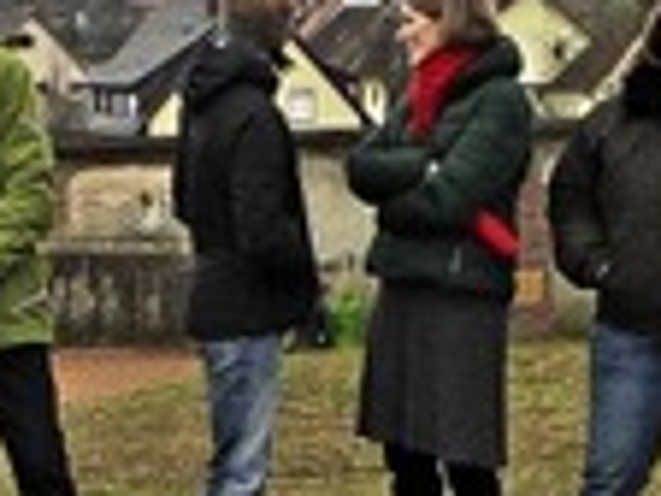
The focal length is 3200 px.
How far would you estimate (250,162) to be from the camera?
681cm

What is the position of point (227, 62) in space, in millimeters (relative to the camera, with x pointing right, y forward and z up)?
(-220, 6855, 398)

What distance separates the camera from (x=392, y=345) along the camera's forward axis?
272 inches

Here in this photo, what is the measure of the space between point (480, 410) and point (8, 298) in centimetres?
103

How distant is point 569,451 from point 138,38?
134 feet

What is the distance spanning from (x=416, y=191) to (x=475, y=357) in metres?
0.38

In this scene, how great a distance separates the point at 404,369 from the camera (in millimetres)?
6874

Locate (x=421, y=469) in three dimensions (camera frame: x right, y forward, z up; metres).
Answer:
(0.20, 7.03, -0.49)

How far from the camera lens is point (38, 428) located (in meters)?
6.81

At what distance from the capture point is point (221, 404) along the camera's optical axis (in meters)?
7.01

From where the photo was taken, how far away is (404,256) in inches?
269

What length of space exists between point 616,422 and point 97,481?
4661 mm

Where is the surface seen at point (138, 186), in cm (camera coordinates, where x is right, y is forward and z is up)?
(-106, 1783, 35)

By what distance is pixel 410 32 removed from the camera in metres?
6.89

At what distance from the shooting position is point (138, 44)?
169 feet

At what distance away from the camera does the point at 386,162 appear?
22.2 feet
